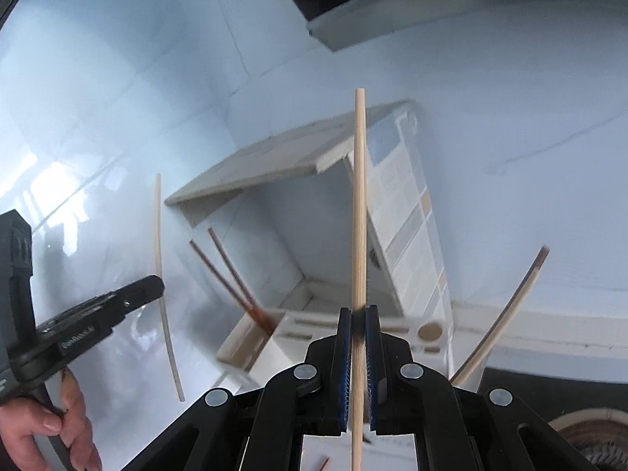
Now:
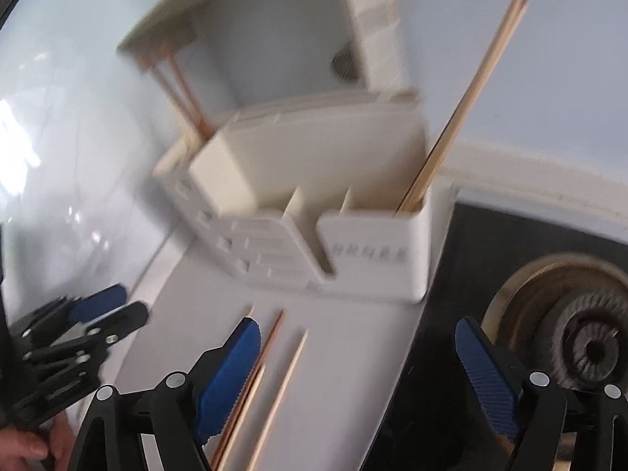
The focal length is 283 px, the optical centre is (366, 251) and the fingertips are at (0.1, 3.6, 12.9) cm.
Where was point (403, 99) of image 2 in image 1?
[429, 334]
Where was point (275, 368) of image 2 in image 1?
out of view
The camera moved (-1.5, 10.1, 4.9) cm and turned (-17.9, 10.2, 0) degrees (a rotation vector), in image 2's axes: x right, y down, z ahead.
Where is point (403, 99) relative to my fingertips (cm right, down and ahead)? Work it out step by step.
Same point in image 1: (429, 334)
Lens distortion: too large to triangulate
Depth ≈ 16.7 cm
Right of the camera ≈ 2.5 cm
Down from the camera ≈ -10.1 cm
From the fingertips = (right, down, depth) - fingertips = (2.5, -10.1, 16.7) - (0.1, 3.6, 12.9) = (2.4, -13.7, 3.8) cm
If I closed now, would that point be between the fingertips? no
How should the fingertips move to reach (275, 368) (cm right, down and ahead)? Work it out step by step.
Same point in image 1: out of view, so can't triangulate
Depth ≈ 25.2 cm
Right of the camera ≈ -8.9 cm
Down from the camera ≈ 11.6 cm
From the fingertips = (right, down, depth) - fingertips = (-8.9, 11.6, 25.2) - (0.1, 3.6, 12.9) = (-9.0, 8.0, 12.3) cm
If I closed now, would that point be between the fingertips? no
